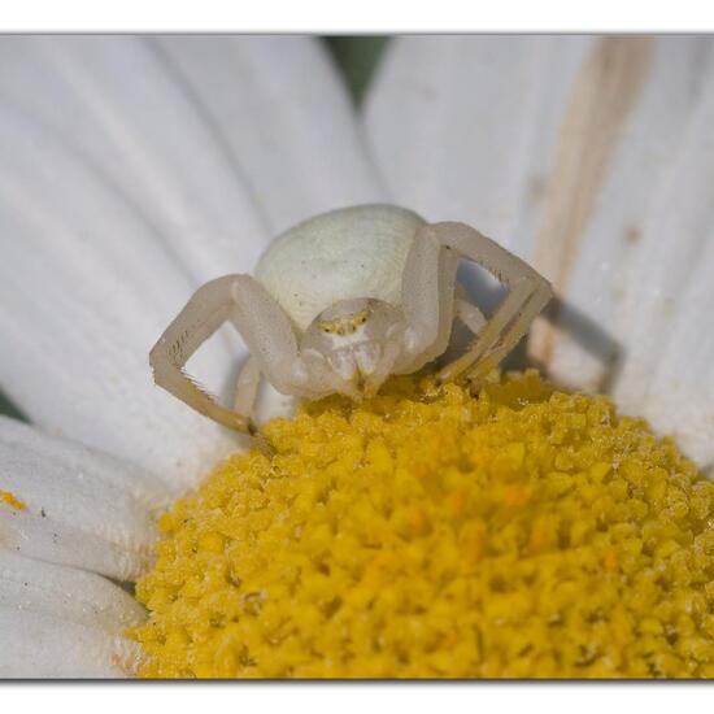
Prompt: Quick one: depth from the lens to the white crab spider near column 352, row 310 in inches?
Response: 1.9

